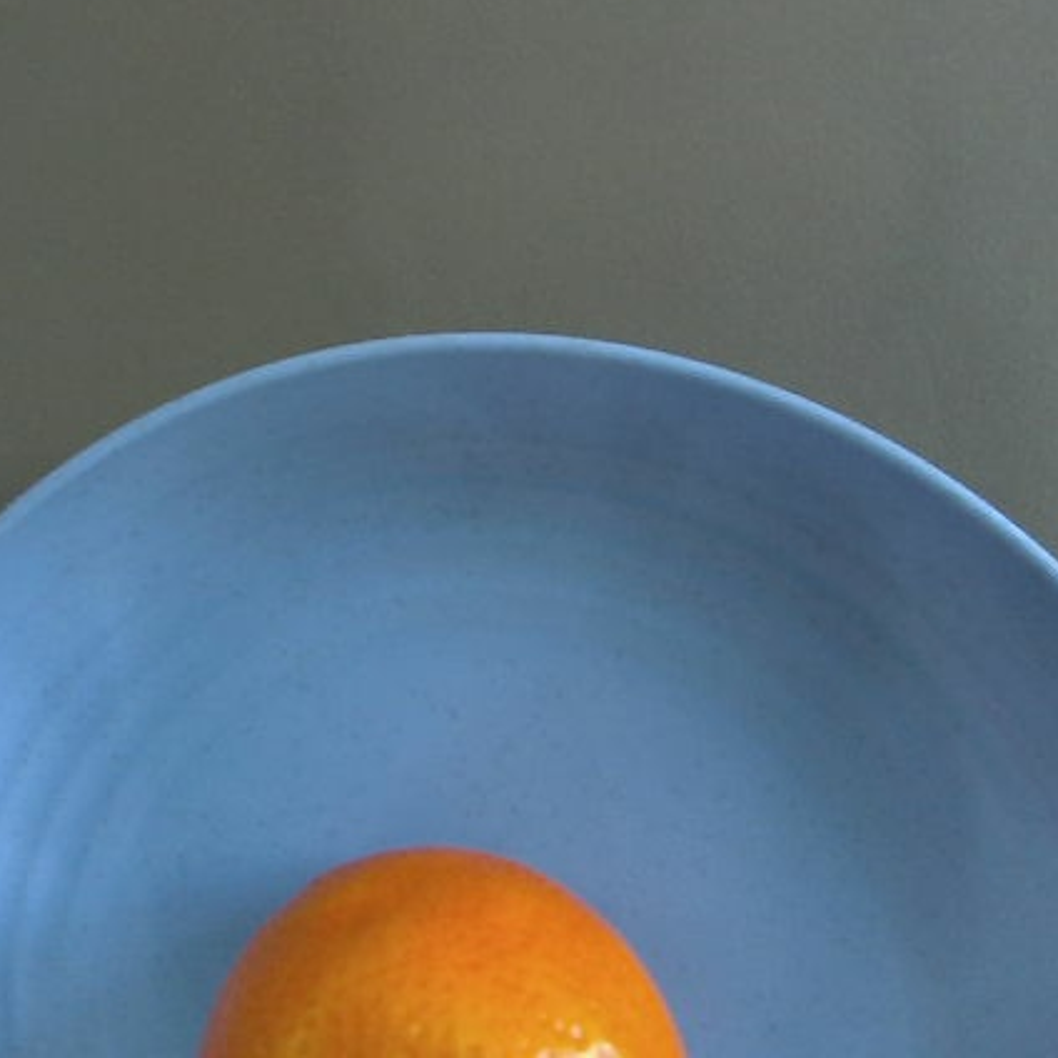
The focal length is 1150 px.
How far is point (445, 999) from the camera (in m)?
0.150
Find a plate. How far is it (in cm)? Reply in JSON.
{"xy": [340, 612], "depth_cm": 19.7}
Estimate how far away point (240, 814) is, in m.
0.200
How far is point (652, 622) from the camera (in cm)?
18.9
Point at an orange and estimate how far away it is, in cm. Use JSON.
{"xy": [442, 959], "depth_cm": 15.4}
